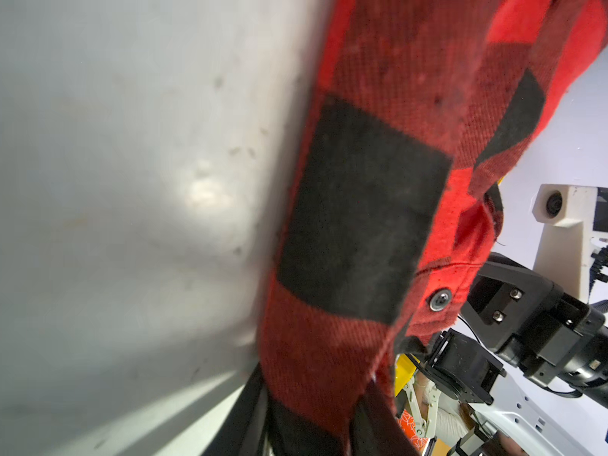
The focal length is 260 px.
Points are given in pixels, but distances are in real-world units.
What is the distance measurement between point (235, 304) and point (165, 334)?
1.6 cm

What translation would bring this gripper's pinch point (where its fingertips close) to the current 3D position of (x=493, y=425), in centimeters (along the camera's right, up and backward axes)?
(27.4, -21.8, -27.1)

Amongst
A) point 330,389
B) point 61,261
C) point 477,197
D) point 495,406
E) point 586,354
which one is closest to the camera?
point 61,261

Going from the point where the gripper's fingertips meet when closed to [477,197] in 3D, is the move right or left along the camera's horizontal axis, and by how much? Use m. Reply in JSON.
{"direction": "right", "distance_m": 0.069}

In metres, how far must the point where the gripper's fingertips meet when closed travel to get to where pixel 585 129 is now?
0.696

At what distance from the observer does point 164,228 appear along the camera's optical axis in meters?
0.041

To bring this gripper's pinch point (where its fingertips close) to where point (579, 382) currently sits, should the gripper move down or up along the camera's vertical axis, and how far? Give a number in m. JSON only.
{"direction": "down", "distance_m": 0.072}

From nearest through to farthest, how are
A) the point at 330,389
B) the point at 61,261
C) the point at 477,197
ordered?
the point at 61,261 < the point at 330,389 < the point at 477,197

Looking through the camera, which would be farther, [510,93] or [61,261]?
[510,93]

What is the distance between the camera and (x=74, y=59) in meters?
0.026

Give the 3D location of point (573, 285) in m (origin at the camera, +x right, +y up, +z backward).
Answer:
(0.217, -0.043, -0.198)

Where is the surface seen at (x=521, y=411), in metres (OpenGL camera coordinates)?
(0.314, -0.248, -0.360)

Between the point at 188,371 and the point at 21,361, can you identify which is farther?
the point at 188,371

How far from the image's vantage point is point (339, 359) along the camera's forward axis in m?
0.061

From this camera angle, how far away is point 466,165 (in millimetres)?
85

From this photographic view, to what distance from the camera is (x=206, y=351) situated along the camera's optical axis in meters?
0.065

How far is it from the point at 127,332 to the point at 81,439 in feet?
0.081

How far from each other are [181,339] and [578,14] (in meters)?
0.133

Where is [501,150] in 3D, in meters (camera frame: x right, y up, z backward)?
(0.071, 0.026, -0.089)

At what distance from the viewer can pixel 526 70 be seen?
0.071m

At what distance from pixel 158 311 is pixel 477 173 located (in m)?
0.106

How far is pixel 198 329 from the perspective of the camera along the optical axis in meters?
0.059

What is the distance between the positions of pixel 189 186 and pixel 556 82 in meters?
0.116

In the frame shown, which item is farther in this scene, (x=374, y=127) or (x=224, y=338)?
(x=224, y=338)

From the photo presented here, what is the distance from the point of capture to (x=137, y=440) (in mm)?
64

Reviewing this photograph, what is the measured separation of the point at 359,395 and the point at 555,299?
22.4 centimetres

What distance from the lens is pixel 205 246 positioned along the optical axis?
0.154ft
